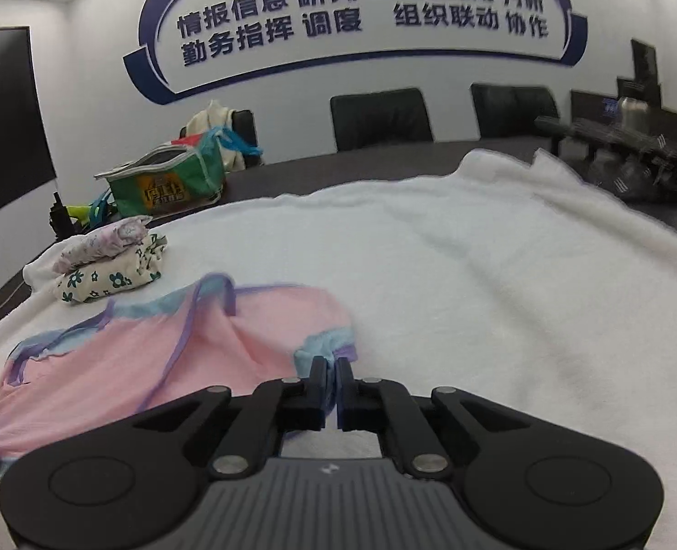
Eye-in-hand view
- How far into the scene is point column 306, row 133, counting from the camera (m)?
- Roughly 2.42 m.
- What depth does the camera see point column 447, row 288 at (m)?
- 0.31 m, roughly.
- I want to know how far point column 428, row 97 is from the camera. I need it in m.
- The depth is 2.29 m.
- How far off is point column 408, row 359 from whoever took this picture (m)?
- Estimated at 0.24 m.
